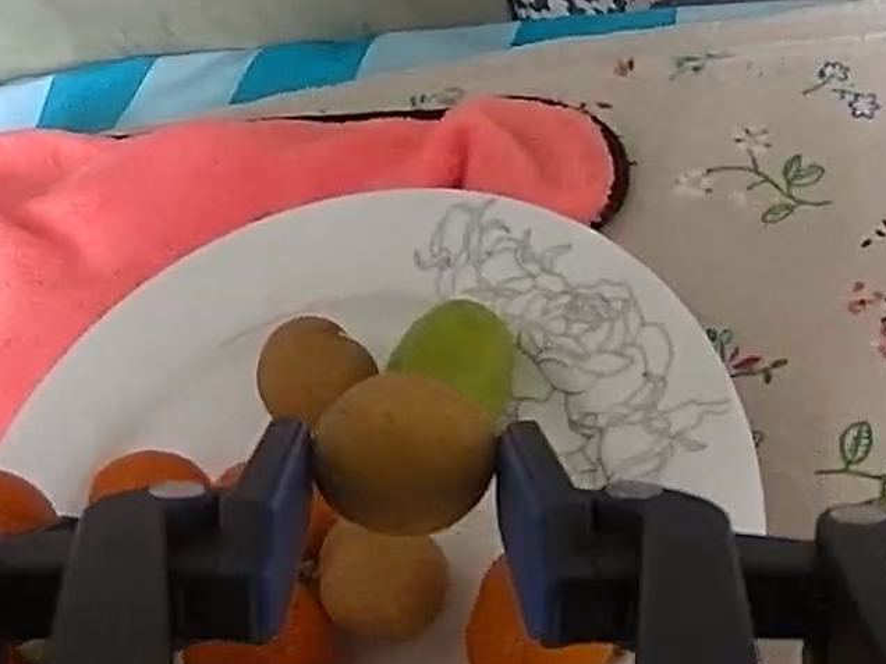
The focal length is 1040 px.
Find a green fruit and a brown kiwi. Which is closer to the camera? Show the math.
Green fruit: at (454, 343), depth: about 22.7 cm
Brown kiwi: at (400, 448), depth: about 13.0 cm
Comparison: 13.0 < 22.7
Closer: brown kiwi
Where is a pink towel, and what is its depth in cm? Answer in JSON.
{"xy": [6, 248], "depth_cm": 32.3}
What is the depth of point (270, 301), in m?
0.282
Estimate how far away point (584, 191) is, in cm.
26.5
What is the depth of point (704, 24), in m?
0.307
